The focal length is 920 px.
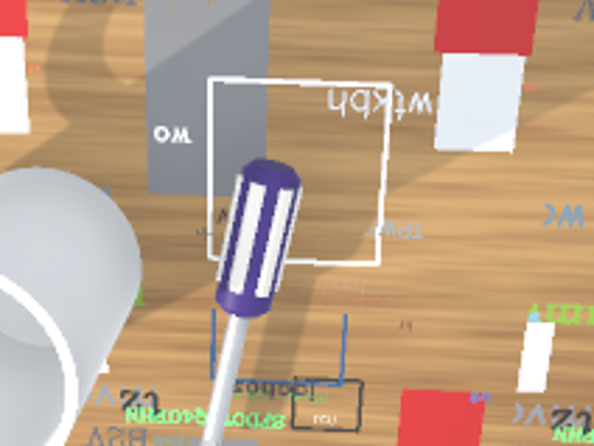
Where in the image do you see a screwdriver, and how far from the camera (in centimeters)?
(247,273), 30.6 centimeters

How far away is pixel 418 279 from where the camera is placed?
327mm

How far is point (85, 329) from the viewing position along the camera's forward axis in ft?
0.813

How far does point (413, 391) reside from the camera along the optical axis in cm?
33.9

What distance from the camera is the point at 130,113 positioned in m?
0.313

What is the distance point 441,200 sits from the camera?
12.56 inches

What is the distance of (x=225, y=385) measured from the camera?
0.324 m
